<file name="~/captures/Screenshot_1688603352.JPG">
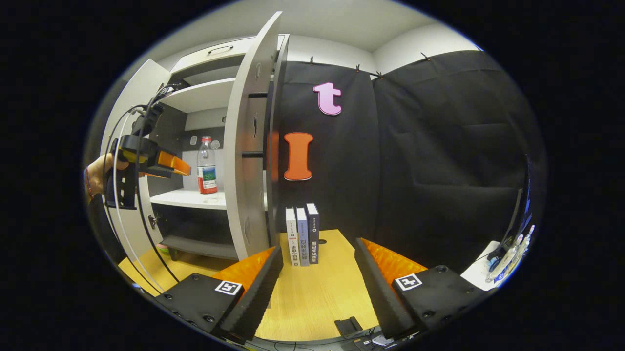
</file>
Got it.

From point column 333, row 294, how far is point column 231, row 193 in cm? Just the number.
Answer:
52.2
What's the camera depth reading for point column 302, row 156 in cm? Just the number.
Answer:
86.1
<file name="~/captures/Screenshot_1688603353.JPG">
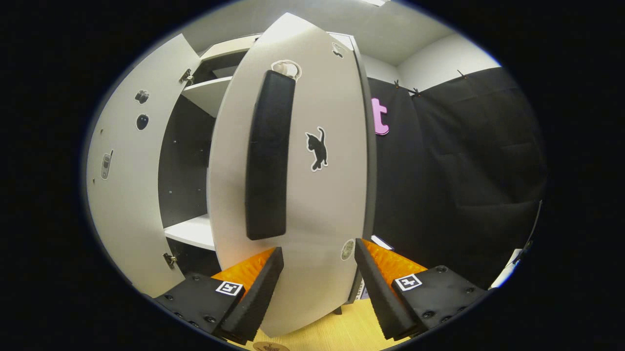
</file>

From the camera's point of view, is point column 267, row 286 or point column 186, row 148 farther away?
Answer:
point column 186, row 148
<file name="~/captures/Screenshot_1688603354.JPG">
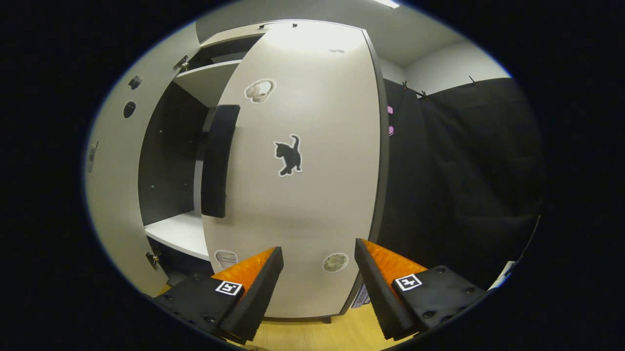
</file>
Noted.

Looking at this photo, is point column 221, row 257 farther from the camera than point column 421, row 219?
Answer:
no
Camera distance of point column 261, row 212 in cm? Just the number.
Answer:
19.5
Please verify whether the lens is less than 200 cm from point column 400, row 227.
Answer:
yes
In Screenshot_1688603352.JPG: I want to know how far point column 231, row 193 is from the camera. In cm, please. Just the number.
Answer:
16.1
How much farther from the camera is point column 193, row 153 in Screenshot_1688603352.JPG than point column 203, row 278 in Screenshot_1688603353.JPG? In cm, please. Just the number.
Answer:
53.0
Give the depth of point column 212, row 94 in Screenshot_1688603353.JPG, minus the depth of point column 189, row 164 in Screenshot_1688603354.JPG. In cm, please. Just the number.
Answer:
-9.4
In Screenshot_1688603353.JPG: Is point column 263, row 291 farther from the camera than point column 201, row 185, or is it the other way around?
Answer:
point column 201, row 185
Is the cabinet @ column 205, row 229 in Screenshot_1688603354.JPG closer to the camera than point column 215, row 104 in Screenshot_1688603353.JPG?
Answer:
yes
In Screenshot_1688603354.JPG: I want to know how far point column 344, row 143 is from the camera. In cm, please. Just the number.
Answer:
21.5
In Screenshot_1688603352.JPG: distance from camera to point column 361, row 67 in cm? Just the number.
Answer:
91.0
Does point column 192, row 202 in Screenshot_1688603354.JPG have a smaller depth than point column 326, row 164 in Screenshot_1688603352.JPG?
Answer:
yes
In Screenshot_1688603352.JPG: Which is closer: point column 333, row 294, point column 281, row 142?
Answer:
point column 333, row 294
